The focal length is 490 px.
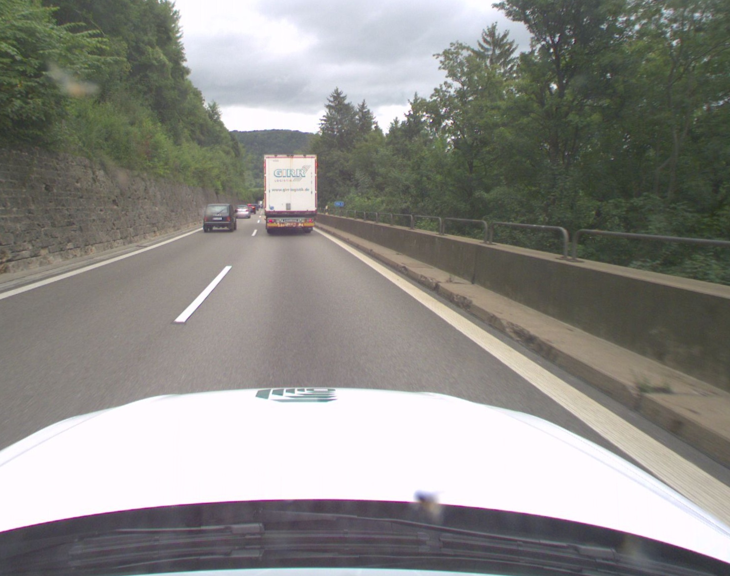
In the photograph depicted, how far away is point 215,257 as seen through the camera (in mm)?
13821

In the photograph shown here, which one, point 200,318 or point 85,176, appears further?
point 85,176

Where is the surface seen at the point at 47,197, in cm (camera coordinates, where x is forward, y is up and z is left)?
(1188, 232, 862)

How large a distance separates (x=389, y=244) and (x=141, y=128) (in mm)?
15874

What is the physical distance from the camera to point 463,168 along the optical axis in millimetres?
21709

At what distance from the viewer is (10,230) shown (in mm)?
9905

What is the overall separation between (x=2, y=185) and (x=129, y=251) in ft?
18.5

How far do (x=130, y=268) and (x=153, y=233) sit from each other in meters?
11.1

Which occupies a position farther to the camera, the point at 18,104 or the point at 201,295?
the point at 18,104

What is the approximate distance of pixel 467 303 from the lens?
750 cm

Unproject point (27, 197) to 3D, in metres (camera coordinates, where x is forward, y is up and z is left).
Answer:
(10.82, 2.14, 8.40)

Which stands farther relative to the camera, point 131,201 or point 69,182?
point 131,201

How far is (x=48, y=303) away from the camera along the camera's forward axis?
7236 mm

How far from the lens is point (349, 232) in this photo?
2398 centimetres

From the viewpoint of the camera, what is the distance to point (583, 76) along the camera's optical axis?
1325cm

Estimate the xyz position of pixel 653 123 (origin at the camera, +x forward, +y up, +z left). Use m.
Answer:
(14.54, 4.65, -7.96)

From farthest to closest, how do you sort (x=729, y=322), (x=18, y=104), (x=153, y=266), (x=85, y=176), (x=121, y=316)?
(x=85, y=176) → (x=153, y=266) → (x=18, y=104) → (x=121, y=316) → (x=729, y=322)

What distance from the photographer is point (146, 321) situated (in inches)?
248

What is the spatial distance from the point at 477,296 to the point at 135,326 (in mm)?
4865

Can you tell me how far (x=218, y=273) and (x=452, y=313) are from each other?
220 inches

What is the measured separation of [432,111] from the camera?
23978 mm

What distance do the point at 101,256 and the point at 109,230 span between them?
2340 mm

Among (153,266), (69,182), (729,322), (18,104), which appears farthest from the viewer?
(69,182)
